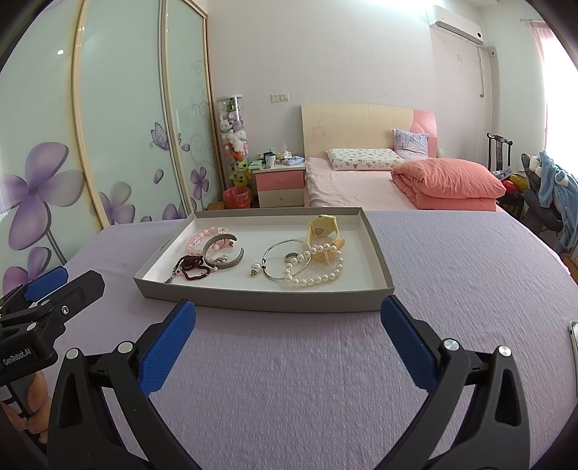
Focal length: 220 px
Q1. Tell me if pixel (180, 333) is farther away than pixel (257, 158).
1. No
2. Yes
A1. 1

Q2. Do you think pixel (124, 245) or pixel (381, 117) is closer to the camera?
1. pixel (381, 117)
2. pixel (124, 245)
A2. 2

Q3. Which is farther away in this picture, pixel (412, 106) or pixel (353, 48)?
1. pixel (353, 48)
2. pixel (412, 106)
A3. 2

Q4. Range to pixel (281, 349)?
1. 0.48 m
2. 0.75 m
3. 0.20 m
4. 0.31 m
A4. 3

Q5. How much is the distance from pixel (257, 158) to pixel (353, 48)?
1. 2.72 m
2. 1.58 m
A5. 2

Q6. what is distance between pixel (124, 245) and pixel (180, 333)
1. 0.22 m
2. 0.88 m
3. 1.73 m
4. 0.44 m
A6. 4

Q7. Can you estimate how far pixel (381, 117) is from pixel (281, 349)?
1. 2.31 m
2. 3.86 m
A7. 1

